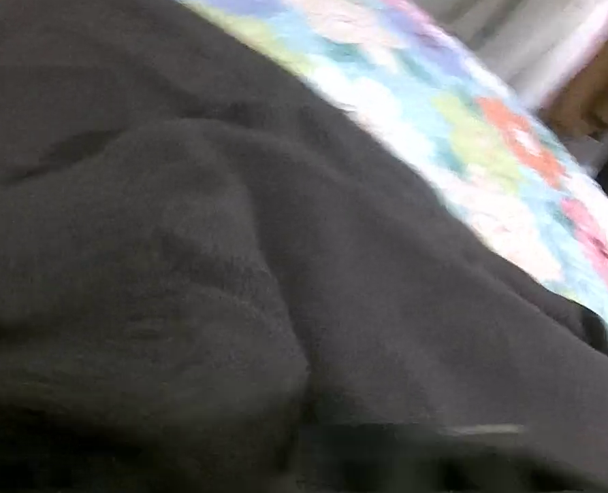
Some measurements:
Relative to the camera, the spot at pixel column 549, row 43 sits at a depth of 94.4 centimetres.
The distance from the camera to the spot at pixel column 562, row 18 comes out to 90.2 centimetres.
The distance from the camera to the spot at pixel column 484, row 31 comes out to 100.1 centimetres.
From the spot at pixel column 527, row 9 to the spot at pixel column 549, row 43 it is 8.5 centimetres.
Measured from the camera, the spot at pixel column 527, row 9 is 92.7 centimetres away.
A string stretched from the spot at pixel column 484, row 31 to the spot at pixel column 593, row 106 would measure 30.2 centimetres.
